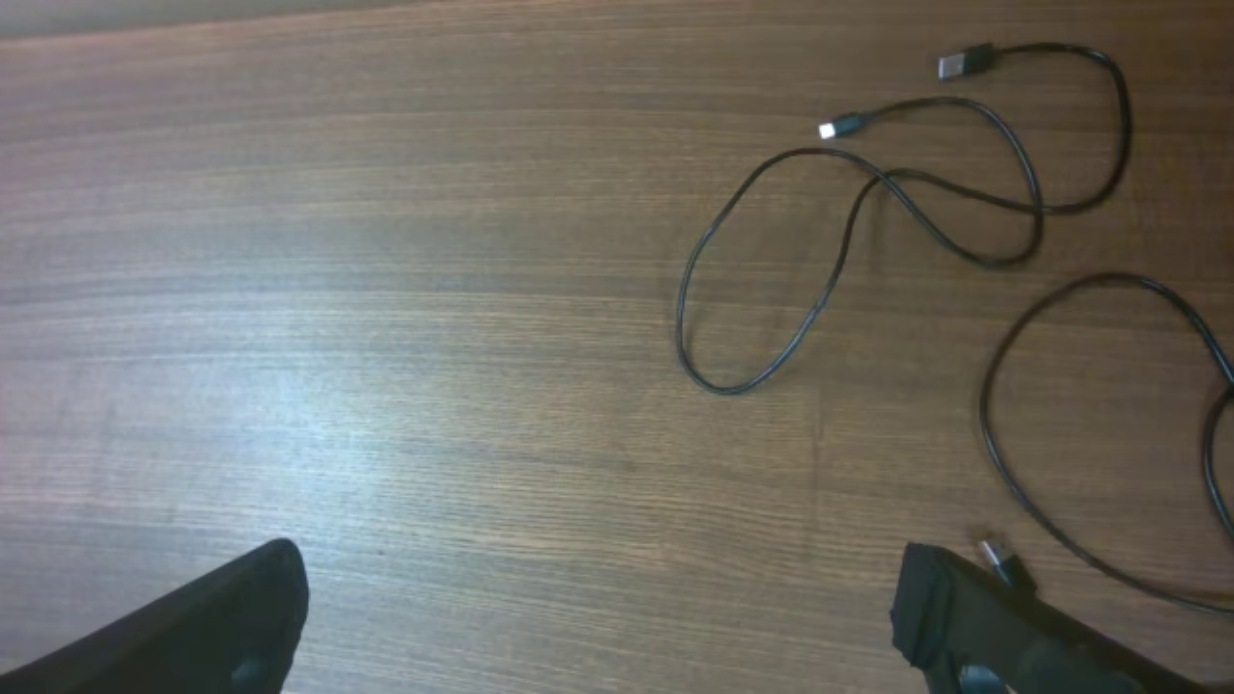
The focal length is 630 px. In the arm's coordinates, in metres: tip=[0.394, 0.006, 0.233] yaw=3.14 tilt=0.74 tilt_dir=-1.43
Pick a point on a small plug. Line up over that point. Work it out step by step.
Small plug: at (974, 58)
Where the gripper would land: (671, 550)
Gap right in the picture ≈ 0.191 m
Gap up in the picture ≈ 0.285 m
Picture right, in the arm's axes = (cos(yaw), sin(yaw)) = (cos(3.14), sin(3.14)) = (-1.000, 0.002)
Picture up, in the arm's axes = (-sin(yaw), cos(yaw)) = (-0.002, -1.000)
Move = gap right × picture right + gap up × picture up = 0.191 × (-1.000, 0.002) + 0.285 × (-0.002, -1.000) = (-0.192, -0.285) m
Target = tip + move = (0.394, 0.006) + (-0.192, -0.285) = (0.202, -0.279) m
Distance to move = √((-0.192)² + (-0.285)²) = 0.344 m
Lined up before moving (within 0.02 m)? 0.344 ≥ 0.02, so no
